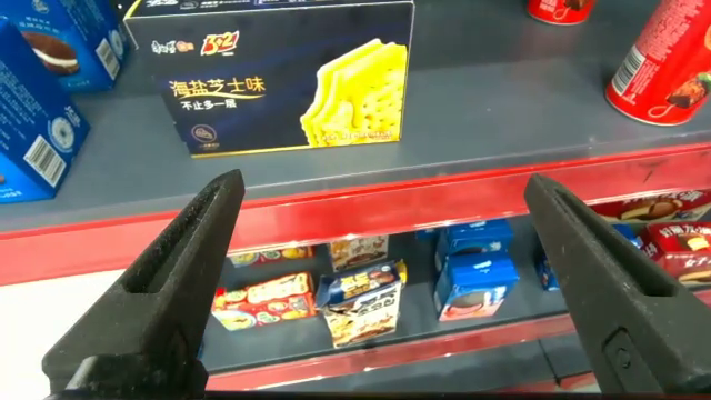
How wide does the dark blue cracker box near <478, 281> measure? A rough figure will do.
12 cm

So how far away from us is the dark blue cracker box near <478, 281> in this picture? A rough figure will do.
50 cm

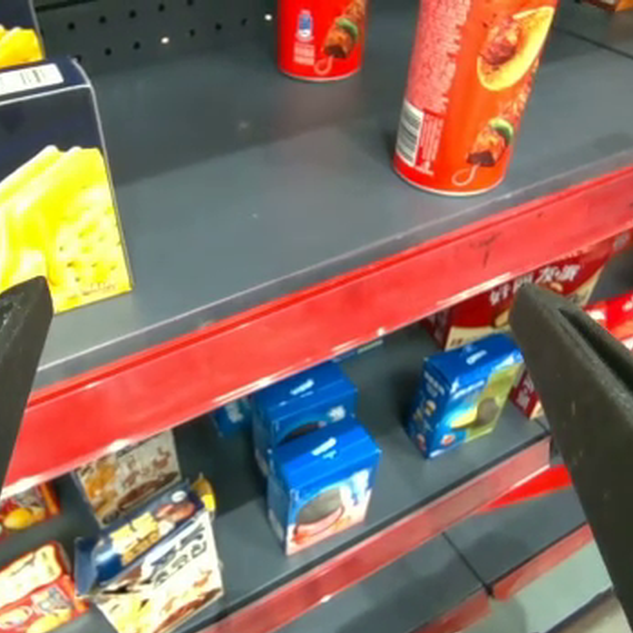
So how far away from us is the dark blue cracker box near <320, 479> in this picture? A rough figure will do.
52 cm

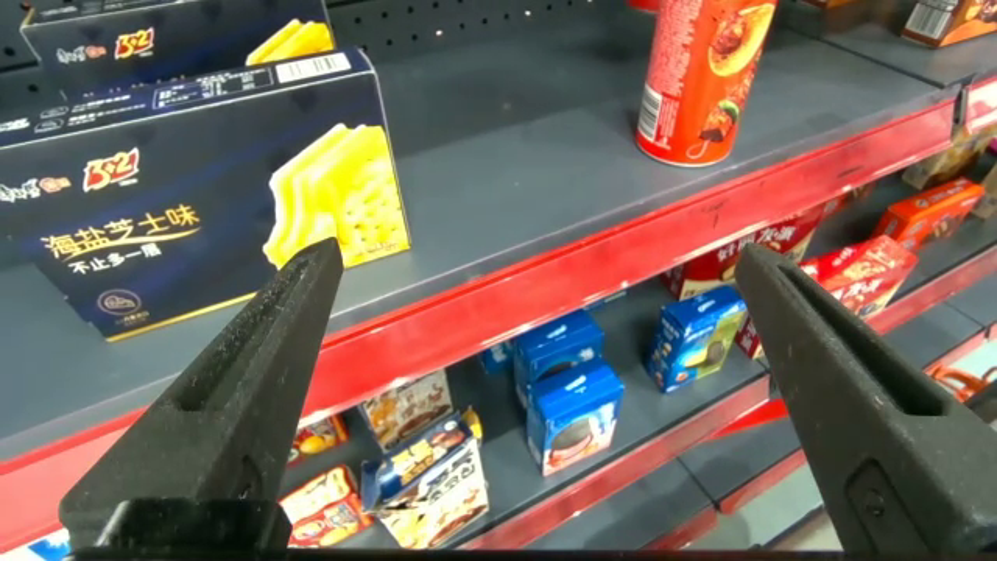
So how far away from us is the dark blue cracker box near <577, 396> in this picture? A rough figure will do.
52 cm

